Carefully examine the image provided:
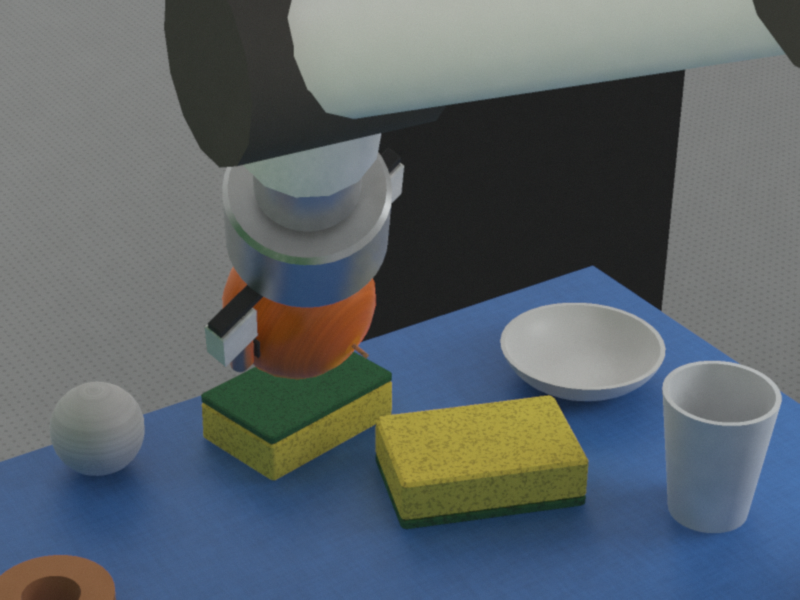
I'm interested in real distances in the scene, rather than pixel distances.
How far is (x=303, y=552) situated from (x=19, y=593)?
0.536 feet

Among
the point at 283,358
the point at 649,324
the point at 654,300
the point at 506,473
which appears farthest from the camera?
the point at 654,300

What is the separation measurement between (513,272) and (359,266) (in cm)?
184.5

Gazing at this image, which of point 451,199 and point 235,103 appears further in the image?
point 451,199

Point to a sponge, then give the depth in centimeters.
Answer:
(480, 462), 106.7 centimeters

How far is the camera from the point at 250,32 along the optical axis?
0.699 meters

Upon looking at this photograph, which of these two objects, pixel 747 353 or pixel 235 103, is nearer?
pixel 235 103

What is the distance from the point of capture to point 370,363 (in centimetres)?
115.8

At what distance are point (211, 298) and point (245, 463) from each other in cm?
205.7

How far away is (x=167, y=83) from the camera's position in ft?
12.946

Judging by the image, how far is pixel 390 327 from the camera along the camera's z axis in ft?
8.557

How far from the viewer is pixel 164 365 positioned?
2969 mm

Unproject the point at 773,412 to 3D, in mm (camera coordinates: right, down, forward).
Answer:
(211, 63, 1026)

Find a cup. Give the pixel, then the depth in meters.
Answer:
(713, 450), 1.027 meters

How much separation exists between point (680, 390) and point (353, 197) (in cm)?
31.1

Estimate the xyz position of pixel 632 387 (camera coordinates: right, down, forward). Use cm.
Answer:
(14.8, 5.6, 116.0)

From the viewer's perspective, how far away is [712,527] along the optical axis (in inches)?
41.82

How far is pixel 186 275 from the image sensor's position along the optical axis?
322.5cm

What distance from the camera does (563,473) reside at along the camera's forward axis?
42.11 inches
